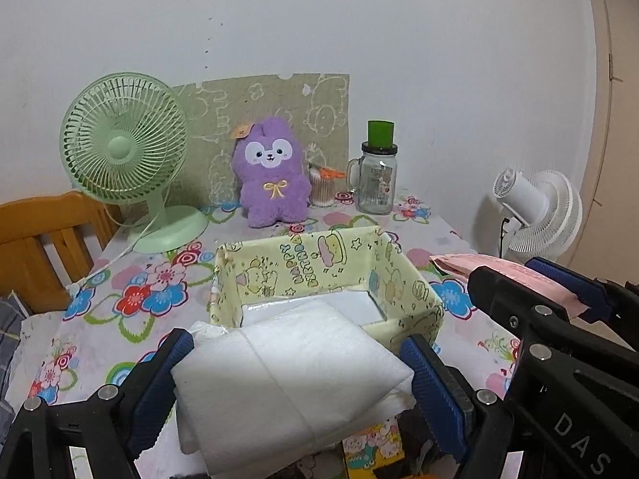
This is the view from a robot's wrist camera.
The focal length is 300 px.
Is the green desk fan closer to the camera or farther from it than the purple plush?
Closer
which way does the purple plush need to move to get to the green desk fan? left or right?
Left
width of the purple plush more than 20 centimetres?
No
